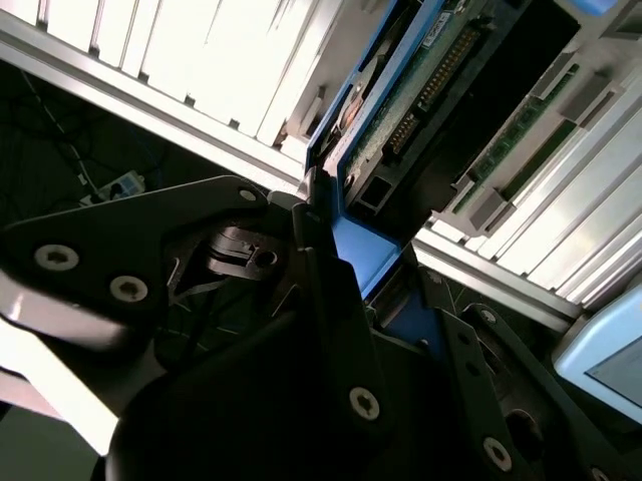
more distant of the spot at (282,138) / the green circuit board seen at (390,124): spot at (282,138)
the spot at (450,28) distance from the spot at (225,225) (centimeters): 8.5
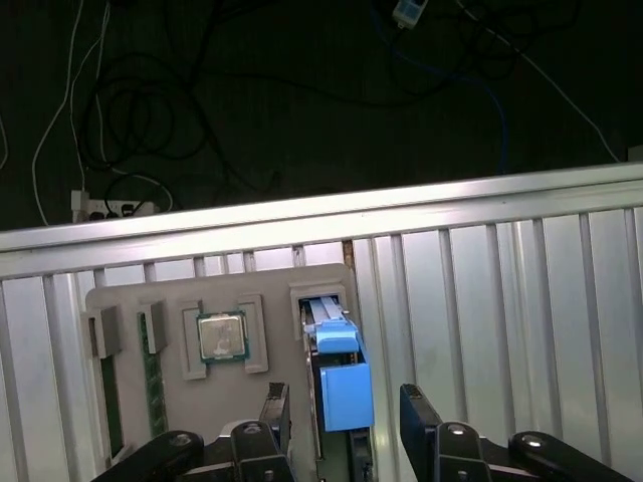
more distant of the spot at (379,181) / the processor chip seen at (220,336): spot at (379,181)
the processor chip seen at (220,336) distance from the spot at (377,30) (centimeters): 111.1
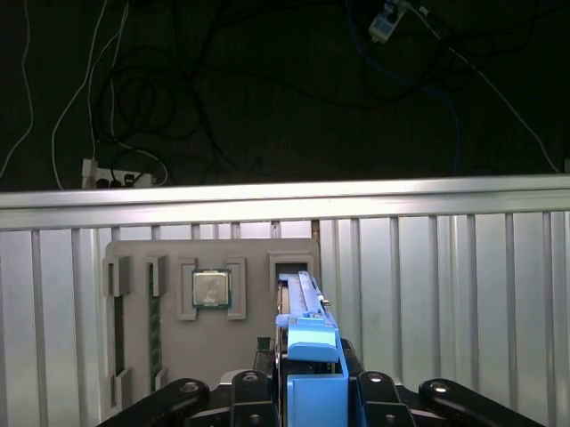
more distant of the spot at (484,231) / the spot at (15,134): spot at (15,134)
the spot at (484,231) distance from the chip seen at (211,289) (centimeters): 28.0
